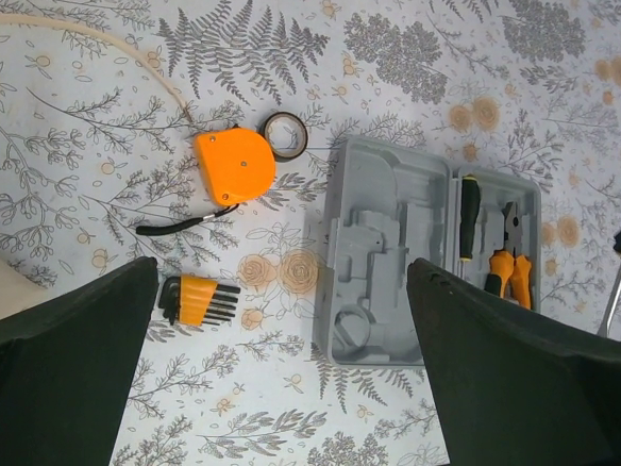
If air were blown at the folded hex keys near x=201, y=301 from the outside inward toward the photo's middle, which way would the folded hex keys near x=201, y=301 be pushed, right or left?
Right
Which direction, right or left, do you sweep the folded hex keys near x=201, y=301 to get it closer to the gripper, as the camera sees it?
Right
